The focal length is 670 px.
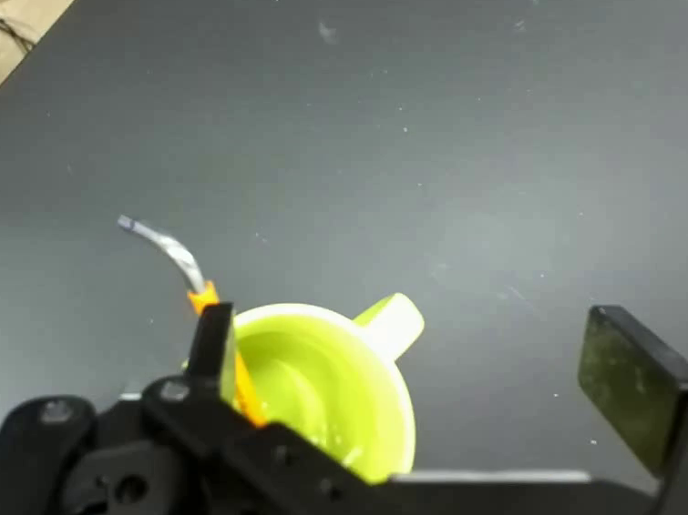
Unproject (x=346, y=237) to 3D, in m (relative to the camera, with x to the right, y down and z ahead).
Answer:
(0.001, -0.011, 0.356)

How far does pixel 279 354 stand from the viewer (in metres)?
0.297

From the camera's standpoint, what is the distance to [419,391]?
1.126 ft

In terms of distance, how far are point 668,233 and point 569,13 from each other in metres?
0.156

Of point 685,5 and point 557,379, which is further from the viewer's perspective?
point 685,5

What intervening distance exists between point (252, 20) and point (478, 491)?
0.335m

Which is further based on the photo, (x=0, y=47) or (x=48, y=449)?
(x=0, y=47)

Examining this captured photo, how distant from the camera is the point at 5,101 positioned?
1.048 feet

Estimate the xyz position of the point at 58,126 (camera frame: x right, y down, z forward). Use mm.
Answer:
(-143, -66, 325)

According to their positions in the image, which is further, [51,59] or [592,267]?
[592,267]

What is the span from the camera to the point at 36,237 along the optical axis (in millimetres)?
307

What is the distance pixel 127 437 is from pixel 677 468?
82 millimetres

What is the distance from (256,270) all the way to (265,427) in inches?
9.52

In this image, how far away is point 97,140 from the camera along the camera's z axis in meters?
0.329

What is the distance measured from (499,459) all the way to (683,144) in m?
0.241

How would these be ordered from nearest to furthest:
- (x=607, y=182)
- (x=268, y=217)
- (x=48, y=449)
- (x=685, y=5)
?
1. (x=48, y=449)
2. (x=268, y=217)
3. (x=607, y=182)
4. (x=685, y=5)

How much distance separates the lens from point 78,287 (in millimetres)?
307

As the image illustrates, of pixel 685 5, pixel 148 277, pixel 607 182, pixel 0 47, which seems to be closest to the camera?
pixel 148 277

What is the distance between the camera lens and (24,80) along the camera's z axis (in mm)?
325

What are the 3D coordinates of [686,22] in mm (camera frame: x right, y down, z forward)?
(233, -161, 477)

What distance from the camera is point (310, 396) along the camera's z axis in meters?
0.307

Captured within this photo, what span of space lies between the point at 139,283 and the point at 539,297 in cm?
21.5

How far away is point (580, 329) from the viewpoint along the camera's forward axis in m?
0.380
